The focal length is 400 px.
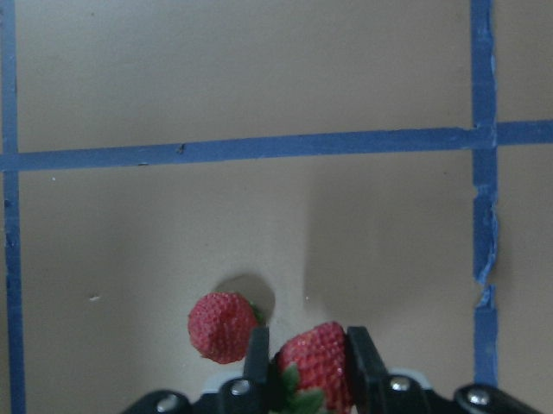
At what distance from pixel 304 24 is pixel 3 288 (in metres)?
0.211

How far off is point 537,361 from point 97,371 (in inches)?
8.21

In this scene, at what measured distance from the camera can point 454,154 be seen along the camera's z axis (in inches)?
6.82

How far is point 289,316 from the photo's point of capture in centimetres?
18.8

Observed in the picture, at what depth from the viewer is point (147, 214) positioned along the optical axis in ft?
0.662

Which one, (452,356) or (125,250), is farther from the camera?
(125,250)

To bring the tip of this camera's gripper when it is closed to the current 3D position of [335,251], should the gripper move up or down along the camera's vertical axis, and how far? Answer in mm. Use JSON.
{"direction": "up", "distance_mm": 38}

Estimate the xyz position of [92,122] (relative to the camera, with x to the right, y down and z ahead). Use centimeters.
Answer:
(-9.6, -4.5, 20.7)

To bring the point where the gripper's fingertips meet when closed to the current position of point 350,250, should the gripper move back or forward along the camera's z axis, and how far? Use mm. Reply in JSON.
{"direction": "forward", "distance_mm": 22}

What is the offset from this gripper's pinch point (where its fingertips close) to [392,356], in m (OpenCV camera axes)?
(0.039, 0.009, 0.018)

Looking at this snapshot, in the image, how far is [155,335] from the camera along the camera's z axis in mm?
201

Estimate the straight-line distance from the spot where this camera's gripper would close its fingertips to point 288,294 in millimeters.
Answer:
33

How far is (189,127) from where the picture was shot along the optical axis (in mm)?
197

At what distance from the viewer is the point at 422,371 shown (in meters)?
0.176

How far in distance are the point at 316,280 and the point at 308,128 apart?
0.232 ft

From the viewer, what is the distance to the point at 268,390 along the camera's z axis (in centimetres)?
13.3

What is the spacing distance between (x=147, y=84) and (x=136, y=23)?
0.032 meters

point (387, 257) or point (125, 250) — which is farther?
point (125, 250)

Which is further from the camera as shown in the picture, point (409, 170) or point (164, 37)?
point (164, 37)

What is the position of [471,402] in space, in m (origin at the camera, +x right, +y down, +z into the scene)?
(0.050, 0.050, 0.102)

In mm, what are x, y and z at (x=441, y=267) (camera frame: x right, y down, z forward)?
(71, 26, 175)

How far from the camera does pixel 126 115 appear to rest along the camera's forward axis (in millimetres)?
204

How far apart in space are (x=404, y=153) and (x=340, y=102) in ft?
0.121

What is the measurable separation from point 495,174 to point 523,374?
86 mm

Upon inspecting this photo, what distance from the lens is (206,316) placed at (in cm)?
17.3
